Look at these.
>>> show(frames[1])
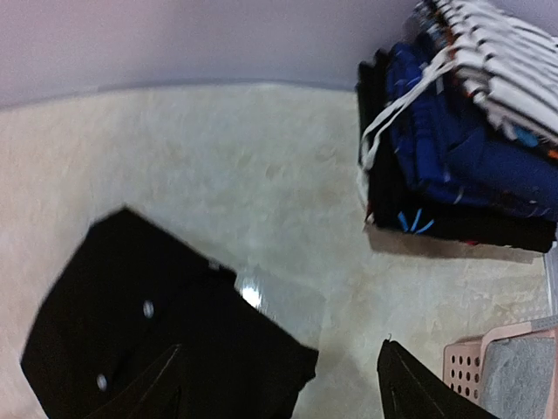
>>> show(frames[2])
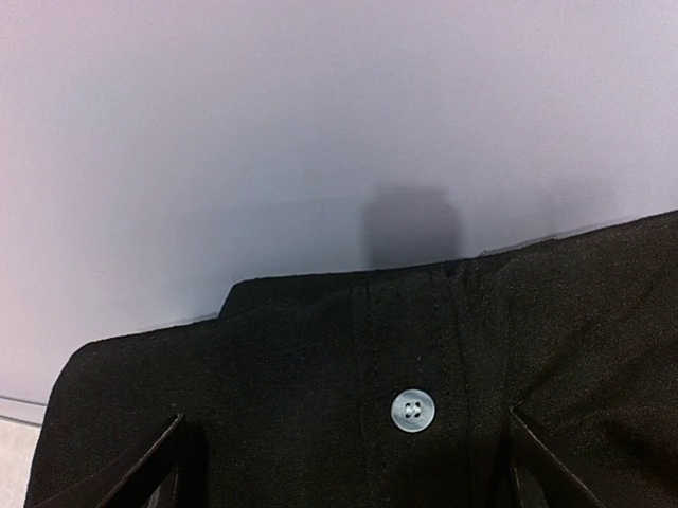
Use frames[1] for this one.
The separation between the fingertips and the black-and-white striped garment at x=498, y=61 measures 9 inches.
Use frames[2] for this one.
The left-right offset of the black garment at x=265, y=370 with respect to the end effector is 1 inch left.
